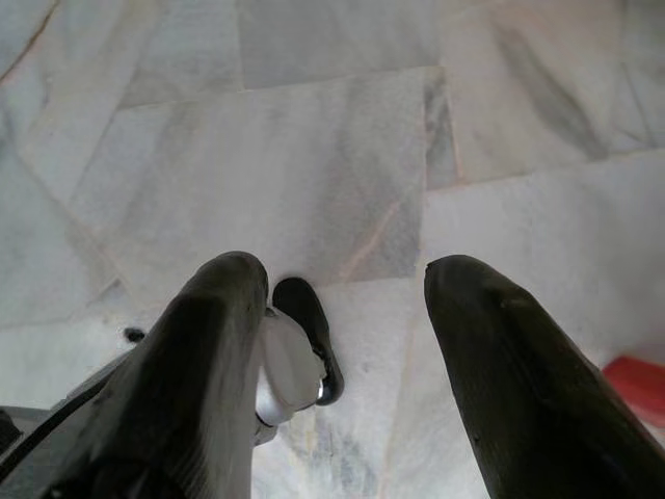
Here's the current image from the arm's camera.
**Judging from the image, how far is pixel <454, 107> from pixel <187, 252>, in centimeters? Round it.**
49

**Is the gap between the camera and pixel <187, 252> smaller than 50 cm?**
no

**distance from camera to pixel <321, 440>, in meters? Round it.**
0.65

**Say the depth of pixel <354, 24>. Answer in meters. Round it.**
0.69

